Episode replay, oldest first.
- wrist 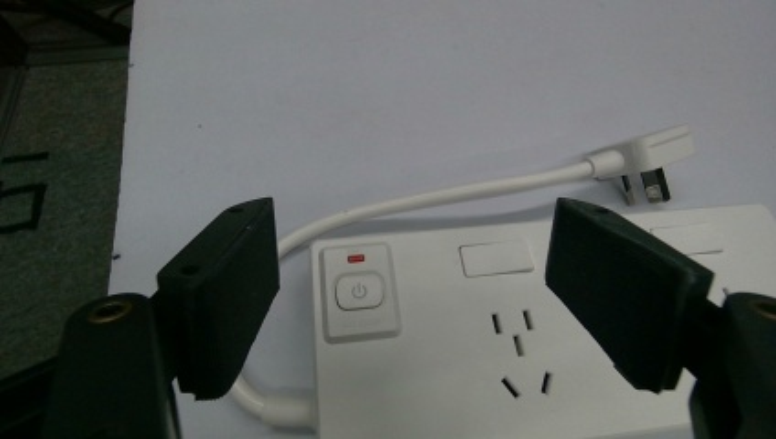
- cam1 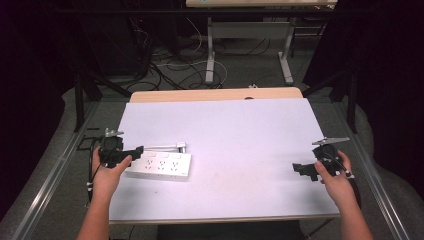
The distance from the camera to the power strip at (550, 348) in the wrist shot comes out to 15.1 cm.
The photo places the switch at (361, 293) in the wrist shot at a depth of 15.5 cm.
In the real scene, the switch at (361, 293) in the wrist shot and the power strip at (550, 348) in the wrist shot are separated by 7.5 cm, point to point.
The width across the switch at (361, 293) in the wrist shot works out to 1.9 cm.
